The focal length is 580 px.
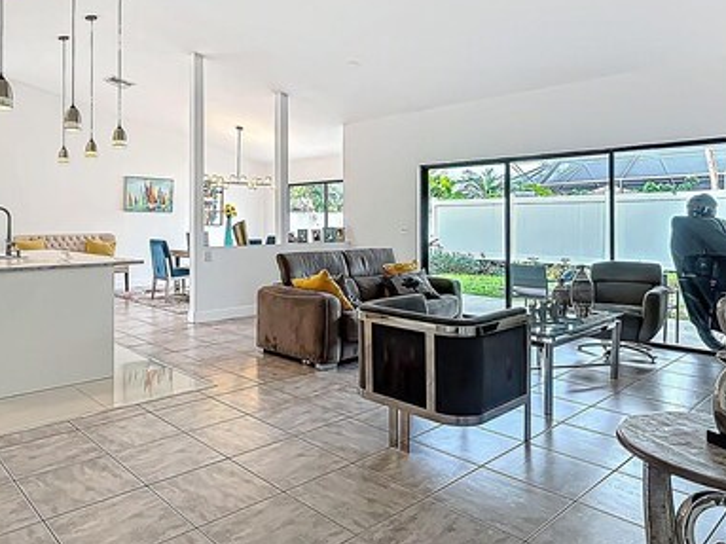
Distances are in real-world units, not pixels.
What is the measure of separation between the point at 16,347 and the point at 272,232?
30.1 ft

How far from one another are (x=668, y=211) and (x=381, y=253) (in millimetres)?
2920

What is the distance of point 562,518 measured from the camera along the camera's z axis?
2.73m

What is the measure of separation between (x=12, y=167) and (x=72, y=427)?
725 centimetres

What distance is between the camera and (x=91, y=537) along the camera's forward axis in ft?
7.78

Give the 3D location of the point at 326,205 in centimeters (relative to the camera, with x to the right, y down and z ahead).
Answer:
(-78, -138, 1184)

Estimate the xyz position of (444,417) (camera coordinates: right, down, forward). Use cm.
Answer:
(40, 75, 320)

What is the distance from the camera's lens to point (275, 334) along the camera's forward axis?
17.9 feet

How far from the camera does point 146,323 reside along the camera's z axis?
716 centimetres

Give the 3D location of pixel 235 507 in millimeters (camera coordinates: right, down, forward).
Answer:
(-582, 1042, 2670)

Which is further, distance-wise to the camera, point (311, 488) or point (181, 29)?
point (181, 29)

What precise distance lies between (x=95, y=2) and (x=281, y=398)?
13.4ft

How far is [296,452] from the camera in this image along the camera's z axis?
3.31 metres

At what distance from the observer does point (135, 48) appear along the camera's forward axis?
672 centimetres

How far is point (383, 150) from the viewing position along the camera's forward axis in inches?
335

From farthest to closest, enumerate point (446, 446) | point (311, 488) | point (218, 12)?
point (218, 12), point (446, 446), point (311, 488)

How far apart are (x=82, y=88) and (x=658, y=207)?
8464 mm

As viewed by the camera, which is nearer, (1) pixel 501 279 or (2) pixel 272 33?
(2) pixel 272 33

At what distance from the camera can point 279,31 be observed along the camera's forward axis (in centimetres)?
587

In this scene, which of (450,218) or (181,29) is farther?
(450,218)

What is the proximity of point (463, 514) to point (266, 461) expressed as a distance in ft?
3.42

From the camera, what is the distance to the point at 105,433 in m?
3.46

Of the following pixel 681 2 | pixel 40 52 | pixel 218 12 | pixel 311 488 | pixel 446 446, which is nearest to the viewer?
pixel 311 488
